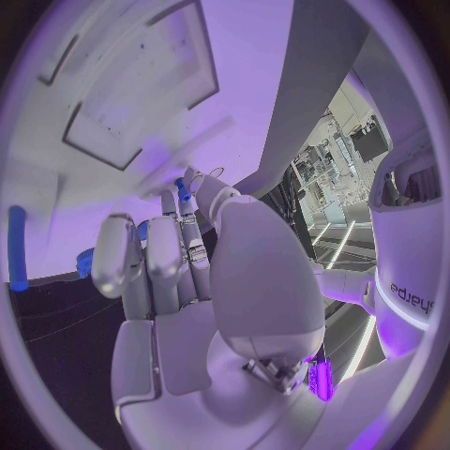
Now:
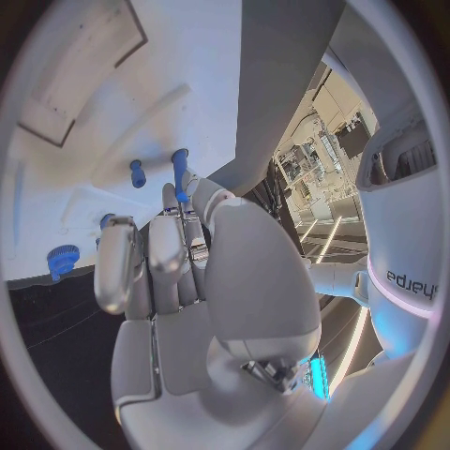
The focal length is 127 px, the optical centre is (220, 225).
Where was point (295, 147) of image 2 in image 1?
[310, 148]
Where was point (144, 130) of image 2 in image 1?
[191, 153]
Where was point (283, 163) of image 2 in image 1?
[297, 164]
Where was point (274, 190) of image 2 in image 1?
[289, 194]
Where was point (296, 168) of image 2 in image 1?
[310, 169]
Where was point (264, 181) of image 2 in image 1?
[280, 185]
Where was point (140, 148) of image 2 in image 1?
[184, 167]
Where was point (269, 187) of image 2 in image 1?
[284, 191]
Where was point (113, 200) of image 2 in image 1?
[152, 209]
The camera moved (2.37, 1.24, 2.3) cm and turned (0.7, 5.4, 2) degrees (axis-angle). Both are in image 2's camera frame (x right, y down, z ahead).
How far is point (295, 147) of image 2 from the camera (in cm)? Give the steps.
Match in image 1: (310, 148)
Lens distortion: too large to triangulate
Estimated depth: about 280.0 cm
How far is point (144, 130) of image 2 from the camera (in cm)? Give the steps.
Match in image 1: (191, 153)
Lens distortion: too large to triangulate
Estimated depth: about 8.3 cm
